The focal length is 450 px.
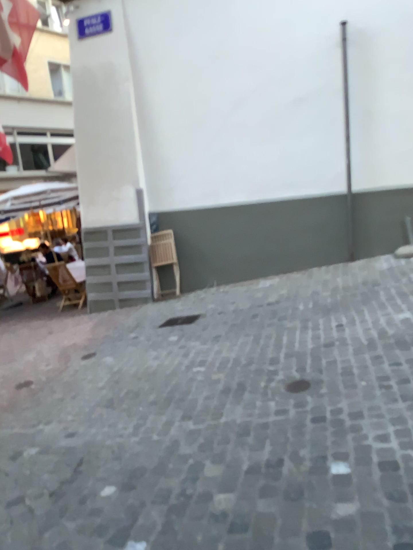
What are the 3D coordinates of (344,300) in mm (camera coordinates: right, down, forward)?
(1399, 322, 4590)

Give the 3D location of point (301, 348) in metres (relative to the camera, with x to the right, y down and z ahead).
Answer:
(0.78, 0.65, 3.72)

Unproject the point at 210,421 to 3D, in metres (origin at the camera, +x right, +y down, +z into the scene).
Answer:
(0.03, 0.97, 2.89)

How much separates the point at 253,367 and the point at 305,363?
414mm

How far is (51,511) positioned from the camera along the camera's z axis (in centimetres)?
232

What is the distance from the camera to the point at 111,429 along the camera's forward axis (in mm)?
3113

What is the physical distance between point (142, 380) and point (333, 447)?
197 cm

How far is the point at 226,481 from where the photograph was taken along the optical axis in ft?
7.40

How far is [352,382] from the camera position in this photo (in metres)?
2.91

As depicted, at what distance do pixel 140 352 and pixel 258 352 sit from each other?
4.58 ft

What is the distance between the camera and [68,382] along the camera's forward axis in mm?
4297

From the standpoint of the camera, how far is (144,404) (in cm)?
339

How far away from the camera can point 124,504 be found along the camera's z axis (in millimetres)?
2242

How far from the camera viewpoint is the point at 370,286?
480 centimetres

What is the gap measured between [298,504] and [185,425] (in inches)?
42.6

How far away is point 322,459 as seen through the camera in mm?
2236

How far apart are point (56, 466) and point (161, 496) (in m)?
0.90
